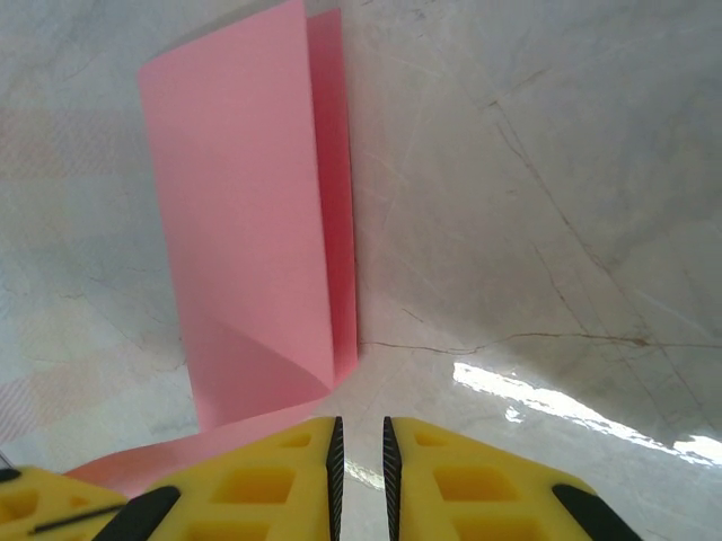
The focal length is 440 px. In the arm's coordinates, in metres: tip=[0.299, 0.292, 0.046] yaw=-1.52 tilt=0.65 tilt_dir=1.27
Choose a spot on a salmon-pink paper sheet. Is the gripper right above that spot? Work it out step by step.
Salmon-pink paper sheet: at (244, 104)
Spot straight below the gripper: (437, 374)
Gap right in the image ≈ -0.065 m
Gap up in the image ≈ 0.074 m
Image right, in the arm's axes = (cos(yaw), sin(yaw)) = (cos(-1.52), sin(-1.52)) = (0.051, -0.999)
Image up, in the arm's axes = (-sin(yaw), cos(yaw)) = (0.999, 0.051)
Move = gap right · image right + gap up · image up = -0.065 · (0.051, -0.999) + 0.074 · (0.999, 0.051) = (0.071, 0.069) m
Goal = tip + move = (0.299, 0.292) + (0.071, 0.069) = (0.370, 0.361) m
Length of the move = √(0.071² + 0.069²) = 0.099 m
Lined up (within 0.02 m)? 0.099 ≥ 0.02, so no
